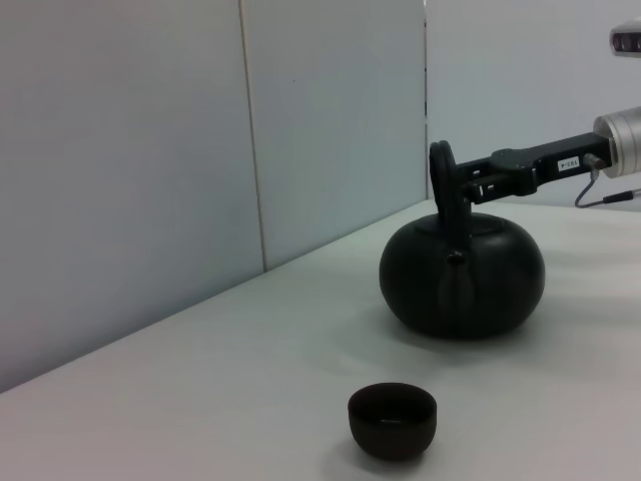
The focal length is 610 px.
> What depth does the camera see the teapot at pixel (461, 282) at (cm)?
42.0 cm
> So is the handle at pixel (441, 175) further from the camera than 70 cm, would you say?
no
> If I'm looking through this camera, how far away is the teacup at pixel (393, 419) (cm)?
37.6 cm
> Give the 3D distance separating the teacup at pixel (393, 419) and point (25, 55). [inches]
14.7 in
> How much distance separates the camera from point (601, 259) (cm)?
65.5 cm
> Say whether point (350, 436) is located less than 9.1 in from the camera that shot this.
no
